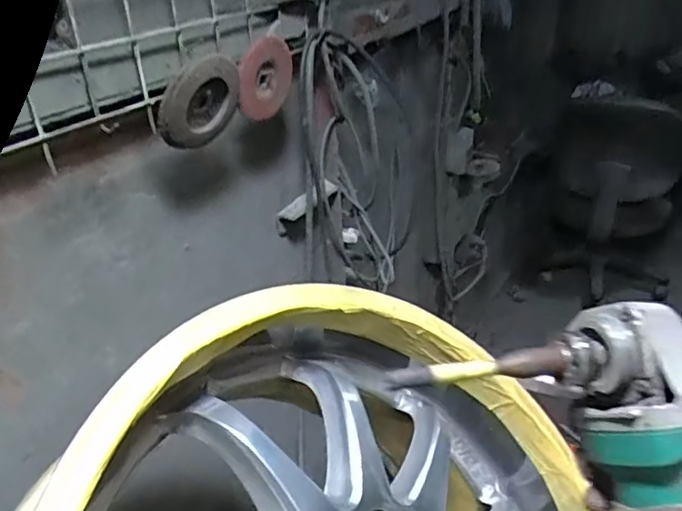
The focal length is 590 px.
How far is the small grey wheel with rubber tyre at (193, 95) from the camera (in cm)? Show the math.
Edge pixels: (198, 58), (198, 147)
Actual size ≈ 9.0 cm
Size in pixels = 147 − 58 = 89 px
Depth = focal length × actual size / size in pixels = 590 × 9.0 / 89 = 59.7 cm
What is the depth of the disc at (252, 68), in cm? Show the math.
Edge pixels: (265, 35), (265, 120)
Actual size ≈ 9.7 cm
Size in pixels = 120 − 35 = 85 px
Depth = focal length × actual size / size in pixels = 590 × 9.7 / 85 = 67.3 cm
